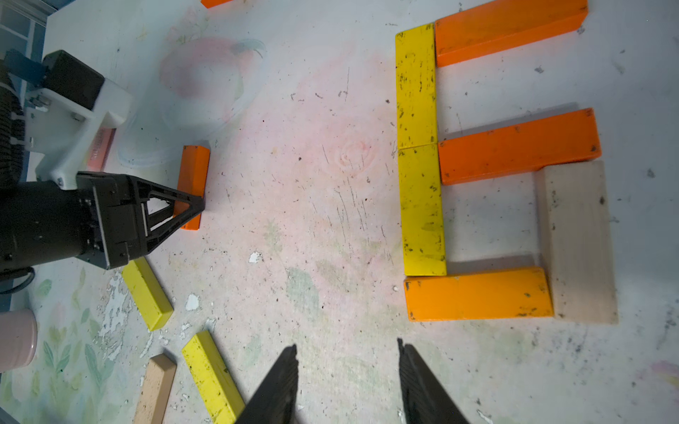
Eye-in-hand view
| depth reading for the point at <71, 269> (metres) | 0.386 |
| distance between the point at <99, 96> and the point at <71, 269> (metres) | 0.358 |
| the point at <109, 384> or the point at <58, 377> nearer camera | point at <109, 384> |
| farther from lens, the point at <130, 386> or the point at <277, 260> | point at <130, 386> |
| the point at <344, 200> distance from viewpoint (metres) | 0.216 |
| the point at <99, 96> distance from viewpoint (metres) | 0.188 |
